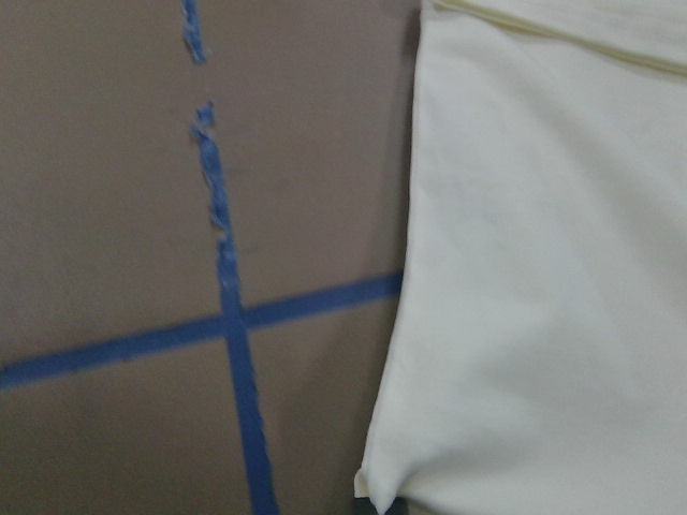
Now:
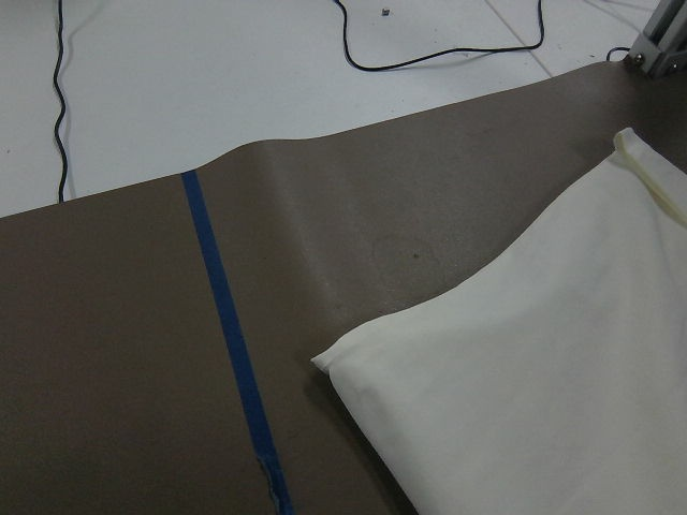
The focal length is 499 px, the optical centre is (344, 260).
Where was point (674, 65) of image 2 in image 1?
out of view
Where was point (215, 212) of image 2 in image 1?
out of view
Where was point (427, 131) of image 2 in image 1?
out of view
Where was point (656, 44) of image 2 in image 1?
out of view
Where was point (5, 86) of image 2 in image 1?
out of view
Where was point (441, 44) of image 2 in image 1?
out of view
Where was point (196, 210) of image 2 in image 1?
out of view
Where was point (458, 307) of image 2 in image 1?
out of view
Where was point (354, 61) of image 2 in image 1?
out of view
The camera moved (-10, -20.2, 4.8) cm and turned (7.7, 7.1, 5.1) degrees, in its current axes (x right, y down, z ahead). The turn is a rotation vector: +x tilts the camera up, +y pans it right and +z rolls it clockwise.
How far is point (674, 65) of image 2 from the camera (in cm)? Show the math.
Same point in image 1: out of view, so can't triangulate
Depth by eye ≈ 39.5 cm
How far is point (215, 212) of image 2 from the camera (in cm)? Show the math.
Same point in image 1: out of view, so can't triangulate
Depth by eye ≈ 32.8 cm
